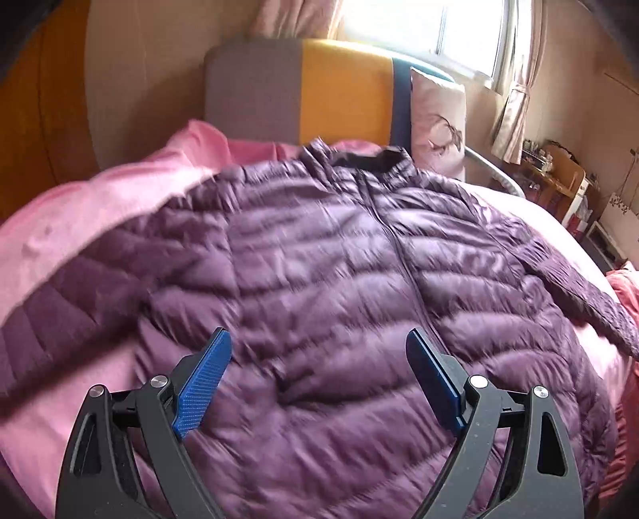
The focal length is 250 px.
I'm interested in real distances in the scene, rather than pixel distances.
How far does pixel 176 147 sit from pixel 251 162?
32.4 centimetres

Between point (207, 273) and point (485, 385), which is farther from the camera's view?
point (207, 273)

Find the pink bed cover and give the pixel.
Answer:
[80, 207]

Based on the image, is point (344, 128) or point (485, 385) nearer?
point (485, 385)

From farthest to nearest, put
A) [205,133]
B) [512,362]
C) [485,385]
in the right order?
[205,133], [512,362], [485,385]

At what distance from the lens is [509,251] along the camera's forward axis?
254mm

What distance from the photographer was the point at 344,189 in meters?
0.31

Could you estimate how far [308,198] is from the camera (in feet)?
0.92

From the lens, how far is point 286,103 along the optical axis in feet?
2.60

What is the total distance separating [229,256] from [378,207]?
18.4 centimetres

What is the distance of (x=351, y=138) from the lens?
909 mm

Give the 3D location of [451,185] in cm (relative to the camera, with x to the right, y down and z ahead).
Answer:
(20.9, -12.9, 33.9)

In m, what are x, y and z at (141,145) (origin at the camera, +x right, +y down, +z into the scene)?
(-0.974, -0.658, 0.954)

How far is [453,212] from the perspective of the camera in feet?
0.98

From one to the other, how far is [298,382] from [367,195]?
0.819ft

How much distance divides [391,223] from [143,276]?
256mm

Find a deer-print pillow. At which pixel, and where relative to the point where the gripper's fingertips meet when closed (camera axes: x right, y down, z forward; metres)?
(437, 119), offset (0.480, -0.636, 0.666)

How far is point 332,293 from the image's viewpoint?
0.610 ft

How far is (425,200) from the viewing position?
30.7 centimetres
